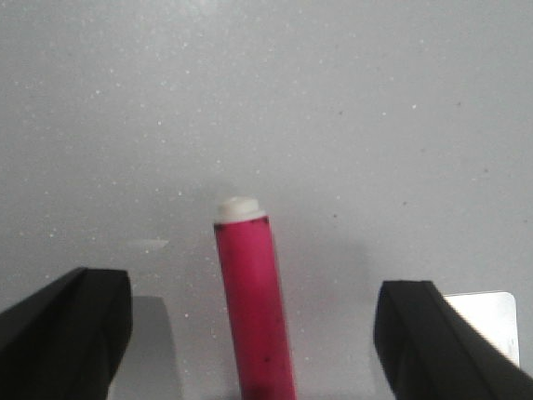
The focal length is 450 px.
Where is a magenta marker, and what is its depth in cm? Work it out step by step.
Location: (242, 228)
Edge pixels: (230, 328), (283, 319)
Apparent span = sqrt((283 - 230)**2 + (328 - 319)**2) = 54 px
Physical span ~ 1.6 cm
Depth = focal length * physical span / apparent span = 450 * 1.6 / 54 = 13.3 cm
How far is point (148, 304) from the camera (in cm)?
14.1
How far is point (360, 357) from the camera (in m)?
0.14
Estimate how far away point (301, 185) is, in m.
0.14
